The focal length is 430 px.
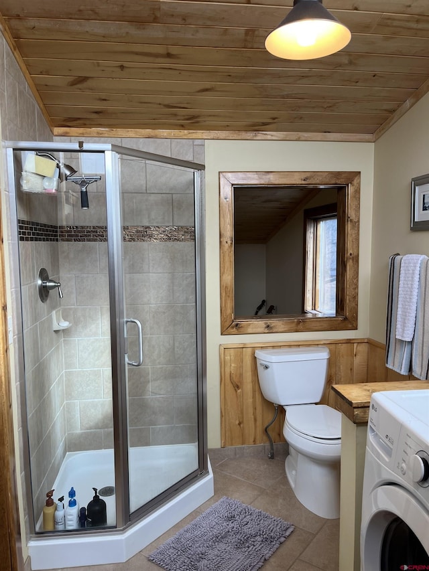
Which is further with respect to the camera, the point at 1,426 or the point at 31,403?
the point at 31,403

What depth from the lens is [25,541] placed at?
1978 mm

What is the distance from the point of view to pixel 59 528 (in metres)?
2.08

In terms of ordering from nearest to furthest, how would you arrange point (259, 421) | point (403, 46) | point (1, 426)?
point (1, 426) → point (403, 46) → point (259, 421)

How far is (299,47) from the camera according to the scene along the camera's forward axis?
147cm

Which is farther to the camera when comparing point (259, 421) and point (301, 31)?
point (259, 421)

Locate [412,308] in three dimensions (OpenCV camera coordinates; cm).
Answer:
(106, 12, 229)

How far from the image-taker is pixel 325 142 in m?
2.86

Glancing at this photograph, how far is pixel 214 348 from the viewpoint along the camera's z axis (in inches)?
115

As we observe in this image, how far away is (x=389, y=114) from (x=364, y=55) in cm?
65

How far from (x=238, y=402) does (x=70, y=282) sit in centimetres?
139

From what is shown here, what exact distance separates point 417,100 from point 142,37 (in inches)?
60.5

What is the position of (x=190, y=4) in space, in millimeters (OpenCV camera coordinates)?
(-98, -1163, 1772)

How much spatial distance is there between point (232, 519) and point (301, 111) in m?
2.38

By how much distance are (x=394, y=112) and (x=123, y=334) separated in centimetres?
209

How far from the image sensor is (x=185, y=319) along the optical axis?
2510 mm

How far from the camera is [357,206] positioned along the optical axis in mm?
2939

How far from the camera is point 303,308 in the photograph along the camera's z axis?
4297mm

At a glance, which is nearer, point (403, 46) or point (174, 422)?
point (403, 46)

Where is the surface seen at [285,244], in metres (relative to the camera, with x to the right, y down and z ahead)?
(0.79, -0.45, 4.73)

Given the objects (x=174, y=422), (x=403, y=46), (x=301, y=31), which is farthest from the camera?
(x=174, y=422)

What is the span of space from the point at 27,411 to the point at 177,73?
1.83 m

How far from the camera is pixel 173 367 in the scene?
2.52 meters
